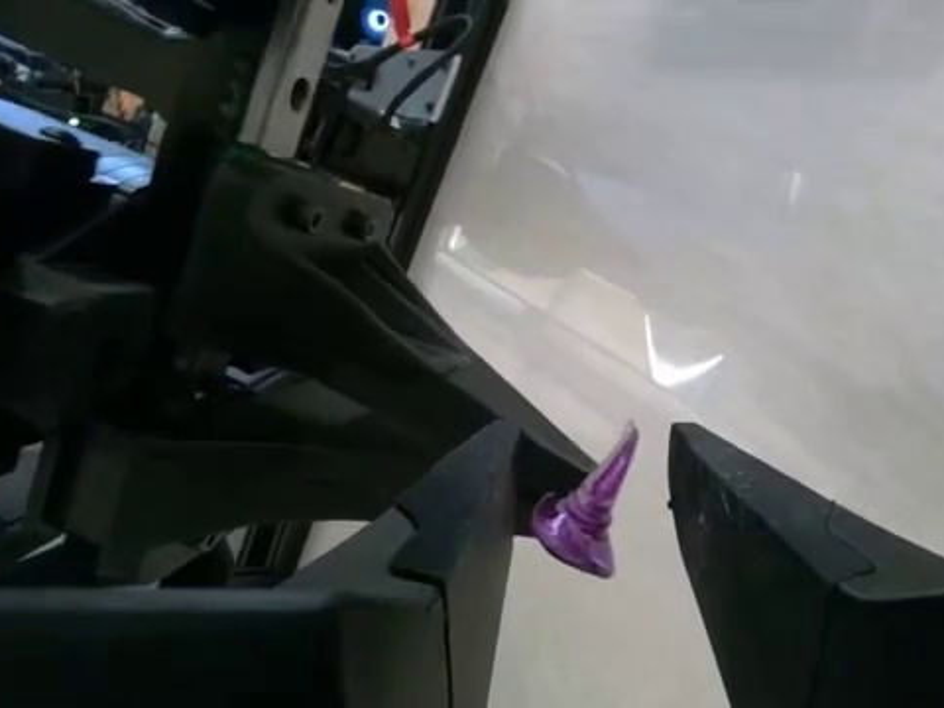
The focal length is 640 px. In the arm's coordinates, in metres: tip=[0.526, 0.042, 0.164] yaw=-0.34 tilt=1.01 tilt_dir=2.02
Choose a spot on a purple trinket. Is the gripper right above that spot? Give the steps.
Purple trinket: pixel (589, 516)
Spot straight below the gripper: (938, 496)
Error right in the picture: about -0.004 m
Error up in the picture: about -0.009 m
Picture right, in the arm's axes = (cos(yaw), sin(yaw)) = (cos(-0.34), sin(-0.34)) = (0.943, -0.333)
Picture up, in the arm's axes = (-sin(yaw), cos(yaw)) = (0.333, 0.943)
Move = error right * picture right + error up * picture up = -0.004 * (0.943, -0.333) + (-0.009) * (0.333, 0.943) = (-0.007, -0.007) m
Goal = tip + move = (0.526, 0.042) + (-0.007, -0.007) = (0.519, 0.035) m
Length of the move = sqrt((-0.007)^2 + (-0.007)^2) = 0.010 m
Lined up (within 0.02 m)? 0.010 < 0.02, so yes
